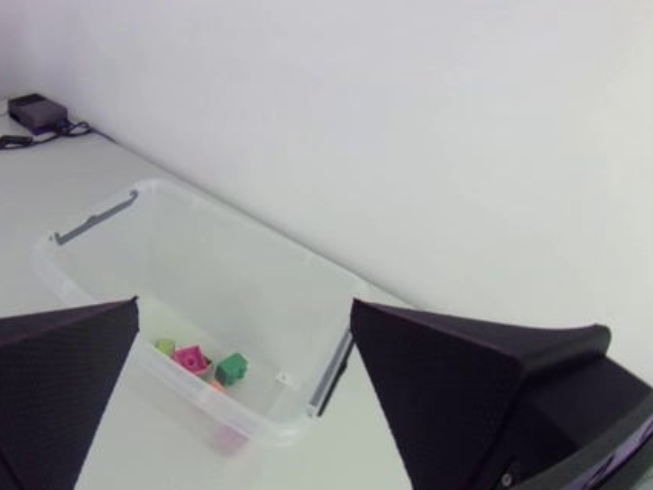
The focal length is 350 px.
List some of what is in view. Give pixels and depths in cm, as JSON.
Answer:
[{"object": "bricks", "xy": [200, 366], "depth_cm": 35.8}, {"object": "container", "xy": [231, 268], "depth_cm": 38.5}]

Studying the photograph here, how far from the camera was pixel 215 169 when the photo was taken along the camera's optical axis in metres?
0.68

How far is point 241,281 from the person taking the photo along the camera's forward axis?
0.39 meters

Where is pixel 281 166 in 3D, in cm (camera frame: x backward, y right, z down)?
(-62.1, -7.9, -14.2)

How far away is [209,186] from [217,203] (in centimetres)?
5.1

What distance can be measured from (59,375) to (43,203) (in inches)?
26.01

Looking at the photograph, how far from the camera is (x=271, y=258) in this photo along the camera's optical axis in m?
0.36

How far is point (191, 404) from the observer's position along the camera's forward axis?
1.154ft

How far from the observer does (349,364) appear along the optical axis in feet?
1.58

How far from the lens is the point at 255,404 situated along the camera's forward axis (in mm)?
385

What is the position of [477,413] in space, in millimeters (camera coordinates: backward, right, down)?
(-56, 29, 31)

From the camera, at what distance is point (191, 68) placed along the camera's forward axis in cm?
58.9

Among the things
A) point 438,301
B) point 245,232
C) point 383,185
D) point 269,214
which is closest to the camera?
point 245,232

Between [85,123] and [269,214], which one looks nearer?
[269,214]

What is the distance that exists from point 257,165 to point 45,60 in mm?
897

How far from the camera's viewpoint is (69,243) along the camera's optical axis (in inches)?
10.92

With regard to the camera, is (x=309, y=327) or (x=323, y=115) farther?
(x=323, y=115)

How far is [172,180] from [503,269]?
68.2 centimetres
